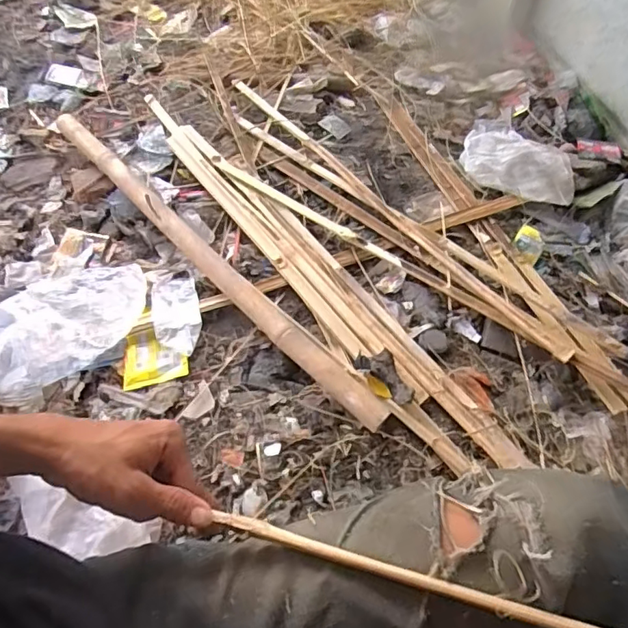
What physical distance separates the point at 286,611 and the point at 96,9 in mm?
1439

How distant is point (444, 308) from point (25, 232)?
0.780m

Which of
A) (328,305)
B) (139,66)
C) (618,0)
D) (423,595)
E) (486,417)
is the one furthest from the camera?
(139,66)

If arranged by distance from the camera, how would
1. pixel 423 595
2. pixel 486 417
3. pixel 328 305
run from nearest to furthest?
pixel 423 595
pixel 486 417
pixel 328 305

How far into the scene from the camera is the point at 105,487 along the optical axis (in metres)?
0.412

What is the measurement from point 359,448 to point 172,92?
34.56 inches

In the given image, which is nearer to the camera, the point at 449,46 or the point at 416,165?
the point at 416,165

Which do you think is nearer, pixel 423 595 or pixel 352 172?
pixel 423 595

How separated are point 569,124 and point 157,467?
1.119 meters

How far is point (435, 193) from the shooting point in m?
1.052

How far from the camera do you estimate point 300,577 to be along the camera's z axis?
1.395ft

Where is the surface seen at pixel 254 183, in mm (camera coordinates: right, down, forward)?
(-117, -257, 1024)

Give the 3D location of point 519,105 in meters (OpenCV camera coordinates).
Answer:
(0.481, -0.487, 1.188)

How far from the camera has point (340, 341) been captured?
34.57 inches

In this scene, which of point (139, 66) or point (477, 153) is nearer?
point (477, 153)

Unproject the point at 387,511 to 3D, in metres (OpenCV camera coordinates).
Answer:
(0.061, 0.158, 0.460)

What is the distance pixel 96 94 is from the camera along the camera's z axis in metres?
1.167

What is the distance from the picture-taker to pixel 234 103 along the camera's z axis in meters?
1.148

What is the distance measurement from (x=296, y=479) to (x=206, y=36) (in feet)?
3.530

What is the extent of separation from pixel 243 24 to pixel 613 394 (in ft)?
3.767

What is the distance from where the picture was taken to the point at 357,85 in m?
1.198

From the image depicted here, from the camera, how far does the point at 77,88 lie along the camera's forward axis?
3.824 feet

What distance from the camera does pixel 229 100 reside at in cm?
114.9
